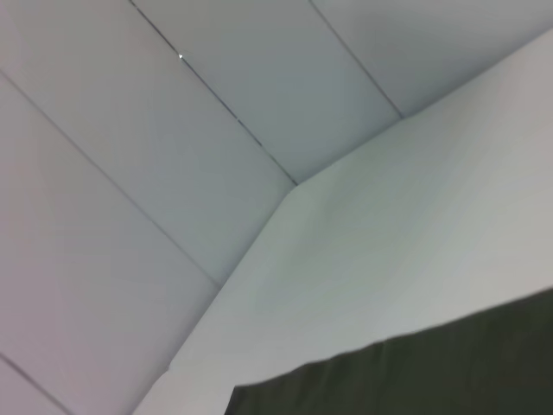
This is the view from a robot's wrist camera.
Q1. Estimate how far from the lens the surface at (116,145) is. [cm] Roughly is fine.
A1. 114 centimetres

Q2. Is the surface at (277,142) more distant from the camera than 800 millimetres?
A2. yes

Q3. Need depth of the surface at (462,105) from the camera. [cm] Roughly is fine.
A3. 92 centimetres

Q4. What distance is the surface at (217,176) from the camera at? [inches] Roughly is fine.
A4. 51 inches

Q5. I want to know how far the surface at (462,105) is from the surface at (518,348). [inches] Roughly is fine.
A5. 24 inches

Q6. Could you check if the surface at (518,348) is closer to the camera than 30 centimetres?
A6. no

